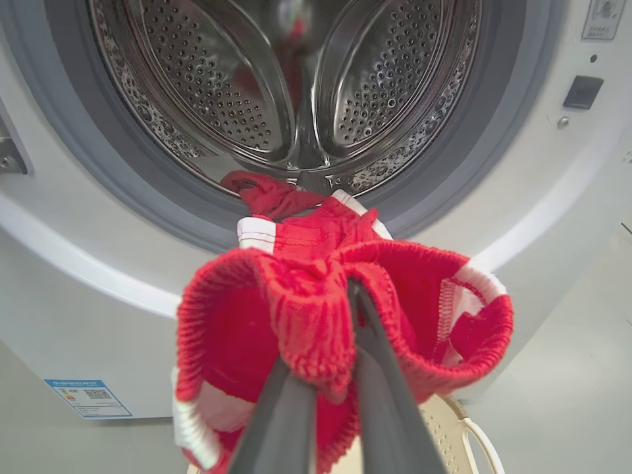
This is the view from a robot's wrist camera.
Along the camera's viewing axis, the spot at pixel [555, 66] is 195 mm out.
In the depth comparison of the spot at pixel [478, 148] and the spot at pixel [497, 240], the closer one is the spot at pixel [478, 148].
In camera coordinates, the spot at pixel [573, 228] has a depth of 253 mm.
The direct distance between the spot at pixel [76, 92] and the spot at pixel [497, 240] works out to 336 mm.
